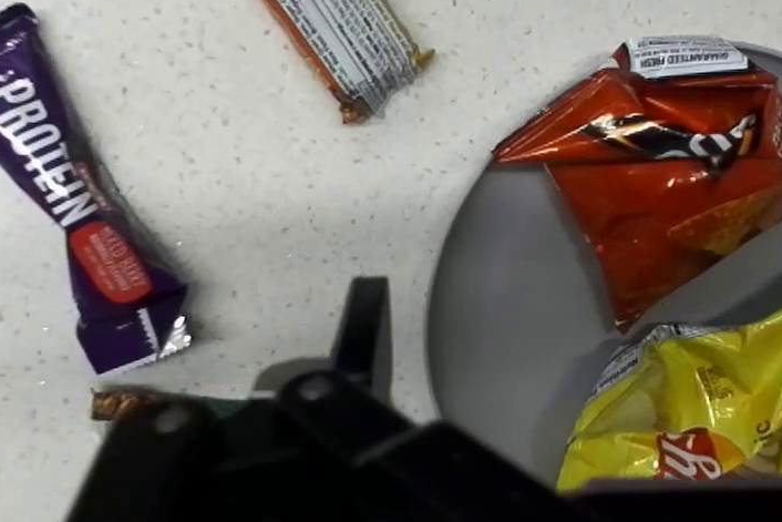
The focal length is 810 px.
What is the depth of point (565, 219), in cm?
38.9
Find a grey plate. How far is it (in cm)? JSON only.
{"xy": [520, 346], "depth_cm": 39.9}
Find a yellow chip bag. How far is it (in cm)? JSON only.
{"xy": [707, 409], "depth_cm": 40.0}
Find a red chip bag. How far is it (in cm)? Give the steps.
Pixel: (682, 157)
Opposite edges: (578, 224), (775, 79)
Size in the image = sqrt((775 - 578)**2 + (224 - 79)**2) = 245 px
Real size ~ 10.3 cm
Distance from the camera = focal length * real size / size in the image = 810 * 10.3 / 245 = 34.1 cm
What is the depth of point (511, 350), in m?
0.398
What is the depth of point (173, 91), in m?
0.335
